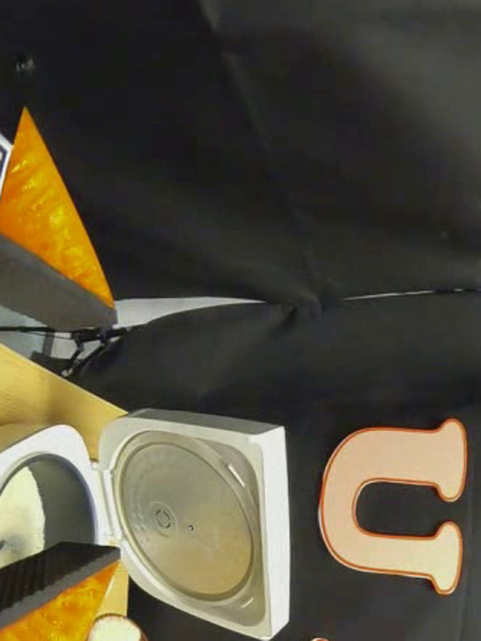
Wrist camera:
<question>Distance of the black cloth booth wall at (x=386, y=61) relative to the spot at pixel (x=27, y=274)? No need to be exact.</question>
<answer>Approx. 520 mm</answer>
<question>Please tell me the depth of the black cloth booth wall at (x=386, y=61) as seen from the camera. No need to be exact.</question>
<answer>Approx. 460 mm</answer>
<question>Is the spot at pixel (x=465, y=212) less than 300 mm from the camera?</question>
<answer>No</answer>
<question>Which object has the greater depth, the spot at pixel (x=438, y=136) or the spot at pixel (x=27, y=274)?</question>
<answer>The spot at pixel (x=438, y=136)</answer>
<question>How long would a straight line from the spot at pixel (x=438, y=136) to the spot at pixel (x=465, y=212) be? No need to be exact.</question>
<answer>Approx. 171 mm</answer>
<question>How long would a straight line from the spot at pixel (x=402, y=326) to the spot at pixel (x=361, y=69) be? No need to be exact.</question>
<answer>Approx. 530 mm</answer>
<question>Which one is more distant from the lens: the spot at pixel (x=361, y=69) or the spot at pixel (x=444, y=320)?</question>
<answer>The spot at pixel (x=444, y=320)</answer>
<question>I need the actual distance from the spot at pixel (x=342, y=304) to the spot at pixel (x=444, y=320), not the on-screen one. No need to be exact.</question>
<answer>Approx. 239 mm</answer>
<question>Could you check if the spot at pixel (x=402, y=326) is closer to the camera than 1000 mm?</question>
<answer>Yes</answer>
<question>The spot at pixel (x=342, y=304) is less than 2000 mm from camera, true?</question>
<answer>Yes</answer>
